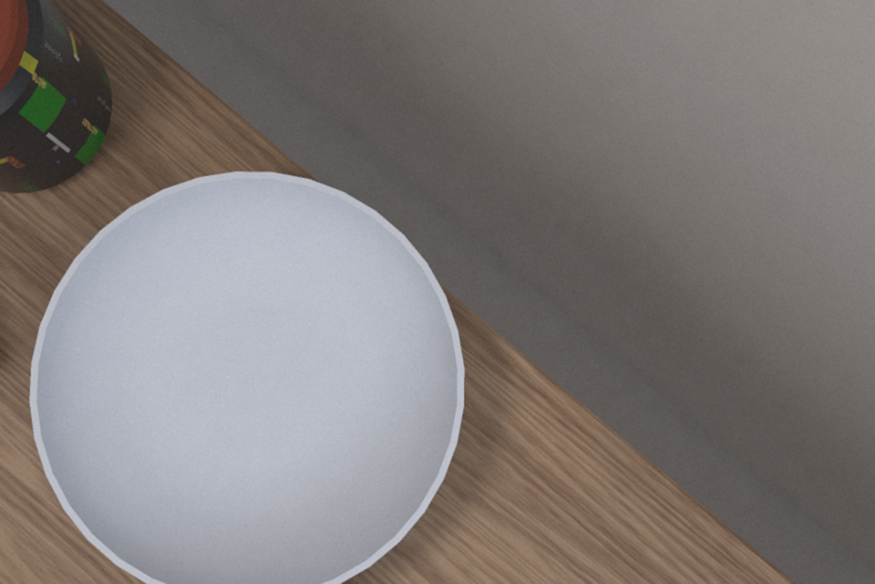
distance camera the bowl @ x=247, y=384
I'd estimate 21.0 inches.
How far from the camera would you say the spot at x=724, y=70 is?
It's about 20.9 inches away.
Find the depth of the spot at x=295, y=154.
The camera is 54.9 inches from the spot at x=295, y=154.
From this vantage point, how far off is the spot at x=334, y=284?
It's roughly 21.0 inches from the lens.
How far is the spot at x=672, y=389 from where the picture was taken?
The camera is 50.9 inches from the spot at x=672, y=389.
In the actual world, the spot at x=496, y=152 is how far from the spot at x=334, y=284?
roughly 17.9 inches
Range to the spot at x=196, y=522?
Somewhere near 20.3 inches.
Depth order question: does the spot at x=255, y=535 come after the spot at x=496, y=152 going away from the camera?
nope
